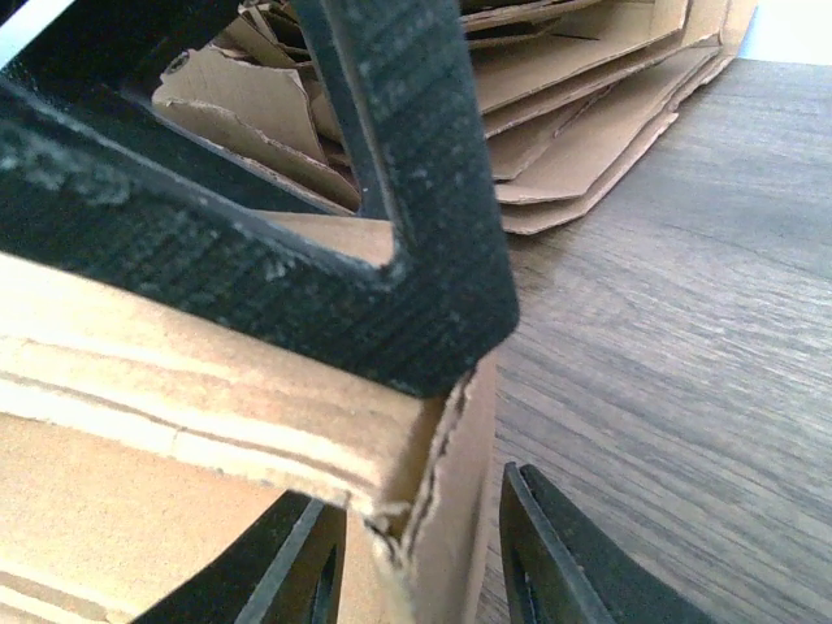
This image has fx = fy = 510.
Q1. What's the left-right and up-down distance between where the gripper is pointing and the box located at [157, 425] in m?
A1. Left: 0.028 meters, up: 0.038 meters

